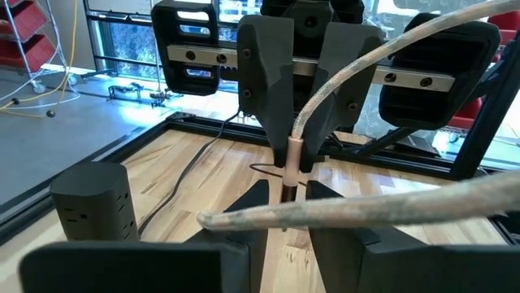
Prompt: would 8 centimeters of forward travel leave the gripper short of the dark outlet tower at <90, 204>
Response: yes

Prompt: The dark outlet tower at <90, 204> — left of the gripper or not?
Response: yes

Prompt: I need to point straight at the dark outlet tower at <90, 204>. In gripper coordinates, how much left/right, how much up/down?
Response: left by 17.5 centimeters, down by 7.9 centimeters

